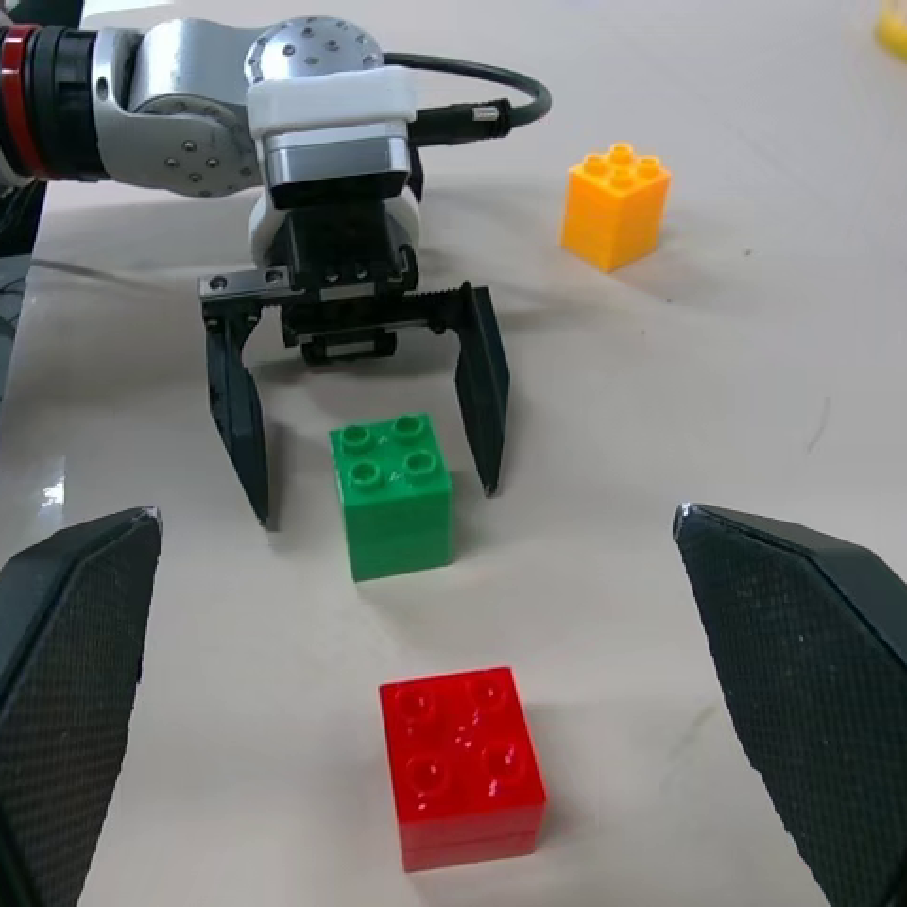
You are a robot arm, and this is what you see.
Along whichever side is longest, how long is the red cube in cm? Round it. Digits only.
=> 5
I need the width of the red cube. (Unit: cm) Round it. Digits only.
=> 3
